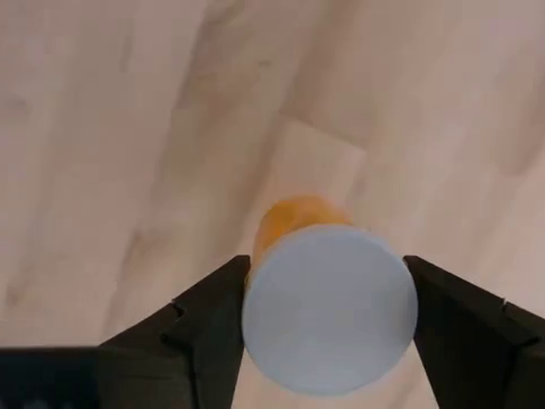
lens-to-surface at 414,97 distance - 17.6 centimeters.
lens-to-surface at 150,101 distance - 16.5 centimeters.
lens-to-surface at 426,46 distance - 17.1 centimeters.
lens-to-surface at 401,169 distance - 18.5 centimeters.
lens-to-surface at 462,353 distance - 7.2 centimeters.
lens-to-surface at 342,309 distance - 8.4 centimeters.
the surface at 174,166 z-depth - 17.3 centimeters.
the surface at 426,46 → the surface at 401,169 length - 6.0 centimeters.
